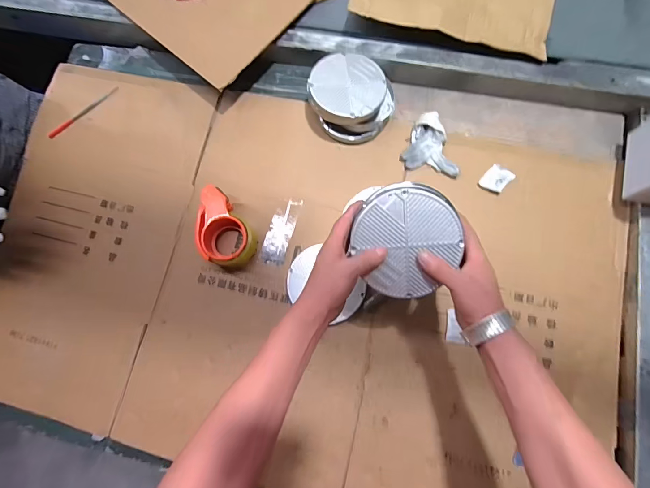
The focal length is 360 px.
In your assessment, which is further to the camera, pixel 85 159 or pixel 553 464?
pixel 85 159

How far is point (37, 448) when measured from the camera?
118.6 centimetres

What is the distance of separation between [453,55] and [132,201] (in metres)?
0.67

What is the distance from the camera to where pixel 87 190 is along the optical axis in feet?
2.27

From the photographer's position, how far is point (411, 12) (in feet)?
2.05

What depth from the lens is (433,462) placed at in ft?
1.89

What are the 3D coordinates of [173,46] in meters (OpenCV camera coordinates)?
(-0.293, -0.383, 0.675)

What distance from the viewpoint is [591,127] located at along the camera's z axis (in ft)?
2.16

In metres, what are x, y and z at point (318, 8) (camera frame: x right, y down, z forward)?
(-0.012, -0.464, 0.688)

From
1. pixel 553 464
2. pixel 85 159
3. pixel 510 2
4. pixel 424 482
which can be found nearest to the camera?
pixel 553 464

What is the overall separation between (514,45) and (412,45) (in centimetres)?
17.9

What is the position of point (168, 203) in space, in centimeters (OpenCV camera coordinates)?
(-30.2, -7.9, 68.0)

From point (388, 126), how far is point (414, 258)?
0.34 meters

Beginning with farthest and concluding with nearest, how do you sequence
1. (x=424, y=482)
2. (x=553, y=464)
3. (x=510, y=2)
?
(x=510, y=2), (x=424, y=482), (x=553, y=464)

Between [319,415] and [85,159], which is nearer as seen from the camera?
[319,415]

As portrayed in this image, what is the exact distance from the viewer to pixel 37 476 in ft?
3.81

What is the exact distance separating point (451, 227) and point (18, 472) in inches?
61.48

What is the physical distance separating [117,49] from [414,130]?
67.3cm

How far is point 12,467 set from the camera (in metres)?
1.17

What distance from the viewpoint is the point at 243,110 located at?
0.70 metres

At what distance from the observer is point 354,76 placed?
626mm

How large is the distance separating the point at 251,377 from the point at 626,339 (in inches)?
24.37

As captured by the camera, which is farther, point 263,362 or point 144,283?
point 144,283
